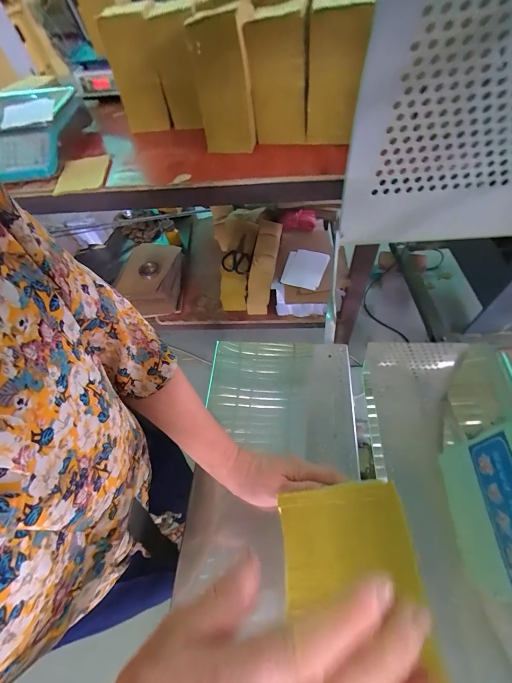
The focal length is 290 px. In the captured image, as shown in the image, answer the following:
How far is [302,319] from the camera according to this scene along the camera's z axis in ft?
3.542

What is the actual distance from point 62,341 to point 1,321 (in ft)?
0.149

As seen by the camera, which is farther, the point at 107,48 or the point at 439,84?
the point at 107,48

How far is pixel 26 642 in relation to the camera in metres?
0.184

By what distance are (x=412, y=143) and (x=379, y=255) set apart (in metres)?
1.071

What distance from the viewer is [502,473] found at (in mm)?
528

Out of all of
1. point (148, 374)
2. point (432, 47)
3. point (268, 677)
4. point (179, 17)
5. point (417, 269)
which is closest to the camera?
point (268, 677)

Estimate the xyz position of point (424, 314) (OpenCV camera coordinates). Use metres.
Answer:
(0.867, -0.137, 1.512)

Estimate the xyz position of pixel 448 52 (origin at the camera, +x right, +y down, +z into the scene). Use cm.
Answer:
(25.2, -37.9, 38.6)

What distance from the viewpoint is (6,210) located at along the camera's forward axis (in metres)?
0.192

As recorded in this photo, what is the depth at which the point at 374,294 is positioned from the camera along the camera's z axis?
65.56 inches

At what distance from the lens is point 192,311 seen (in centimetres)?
113.4

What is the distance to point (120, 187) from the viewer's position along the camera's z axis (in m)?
0.687

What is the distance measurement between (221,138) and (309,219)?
45.6 centimetres

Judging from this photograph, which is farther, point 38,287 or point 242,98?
point 242,98

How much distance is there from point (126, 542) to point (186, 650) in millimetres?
263

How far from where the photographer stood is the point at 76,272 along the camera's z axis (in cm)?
27.7

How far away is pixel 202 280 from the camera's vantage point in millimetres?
1321

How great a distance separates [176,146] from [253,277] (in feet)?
1.347

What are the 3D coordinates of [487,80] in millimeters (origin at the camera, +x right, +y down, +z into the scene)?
(325, -367, 415)

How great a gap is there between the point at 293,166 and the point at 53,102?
637 millimetres

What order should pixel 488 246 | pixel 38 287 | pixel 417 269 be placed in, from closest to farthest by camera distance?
pixel 38 287 < pixel 488 246 < pixel 417 269
